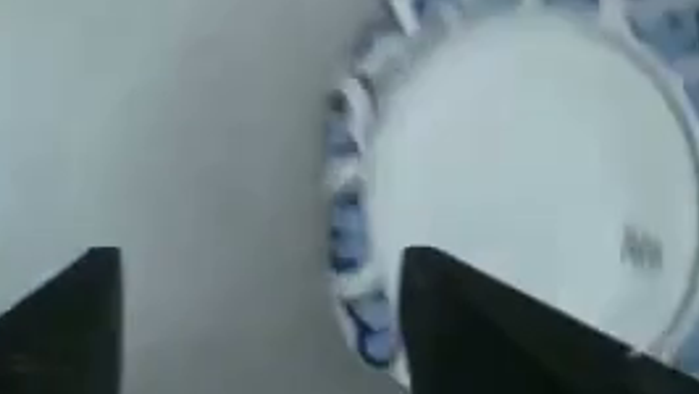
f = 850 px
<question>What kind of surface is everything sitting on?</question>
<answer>A plain, light grey surface</answer>
<question>Which is the closer of the two, the spot at pixel (600, 271) or the spot at pixel (90, 295)?</question>
<answer>the spot at pixel (90, 295)</answer>
<question>What is the depth value of the patterned bowl at (600, 172) in millimetres?</question>
<answer>314 mm</answer>
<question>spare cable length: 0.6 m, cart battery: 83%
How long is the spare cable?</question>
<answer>0.6 m</answer>
<question>Depth estimate for the spot at pixel (453, 135), please. Measure in millimetres.</question>
<answer>297 mm</answer>
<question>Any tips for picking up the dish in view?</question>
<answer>Grip it gently by the rim and move slowly, since it may be breakable.</answer>
<question>distance from the patterned bowl at (600, 172) to the spot at pixel (109, 245) in millimetres?</question>
<answer>171 mm</answer>
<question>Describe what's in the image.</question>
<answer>A blurry close-up of a round white dish with a blue and white patterned border on a plain pale surface, with two dark gripper fingers at the bottom edge.</answer>
